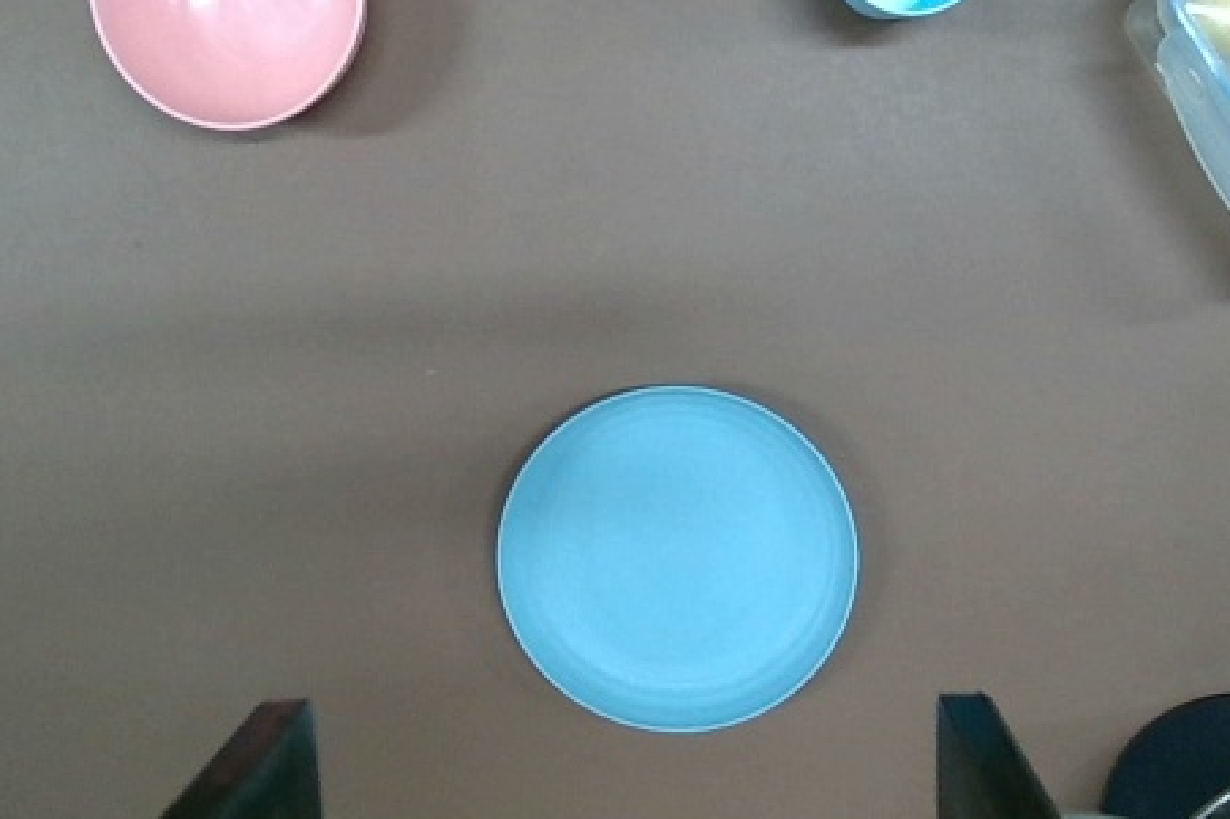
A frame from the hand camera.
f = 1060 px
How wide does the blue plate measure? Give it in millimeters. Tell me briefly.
Best guess: 204 millimeters.

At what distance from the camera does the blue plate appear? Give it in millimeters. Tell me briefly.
About 605 millimeters.

